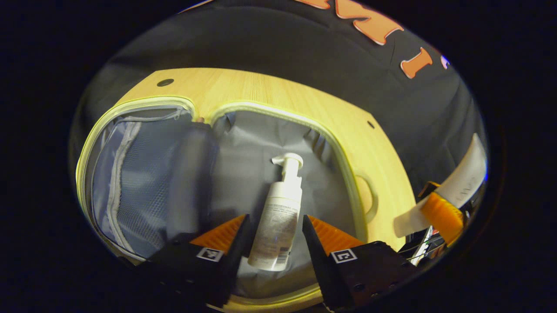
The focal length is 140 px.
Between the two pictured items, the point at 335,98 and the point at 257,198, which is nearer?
the point at 257,198

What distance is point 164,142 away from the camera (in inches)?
6.36

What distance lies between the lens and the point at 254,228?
0.176 metres

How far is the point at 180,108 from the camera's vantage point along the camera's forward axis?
0.592 ft

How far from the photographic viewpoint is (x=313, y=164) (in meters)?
0.272

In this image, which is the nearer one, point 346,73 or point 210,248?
point 210,248

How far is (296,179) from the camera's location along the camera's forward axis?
20.2 cm

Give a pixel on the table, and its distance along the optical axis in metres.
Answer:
[278, 93], 0.411 metres

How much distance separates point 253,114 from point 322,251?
0.805 feet

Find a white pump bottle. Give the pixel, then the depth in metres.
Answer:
(278, 213), 0.152 metres

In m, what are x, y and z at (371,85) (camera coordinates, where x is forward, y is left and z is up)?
(0.451, -0.433, 0.393)

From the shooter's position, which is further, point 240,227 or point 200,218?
point 200,218

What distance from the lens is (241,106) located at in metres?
0.220

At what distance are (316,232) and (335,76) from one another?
2.022 feet

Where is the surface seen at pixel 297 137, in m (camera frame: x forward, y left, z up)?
(0.285, -0.041, 0.053)

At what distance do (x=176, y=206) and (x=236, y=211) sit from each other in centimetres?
8.9

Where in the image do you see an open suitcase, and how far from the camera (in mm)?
(343, 165), 224 mm

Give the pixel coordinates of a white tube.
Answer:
[461, 182]

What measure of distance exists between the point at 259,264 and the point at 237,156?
0.191 meters

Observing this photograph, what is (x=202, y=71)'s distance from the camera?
0.350m

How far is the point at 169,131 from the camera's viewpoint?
0.559 feet
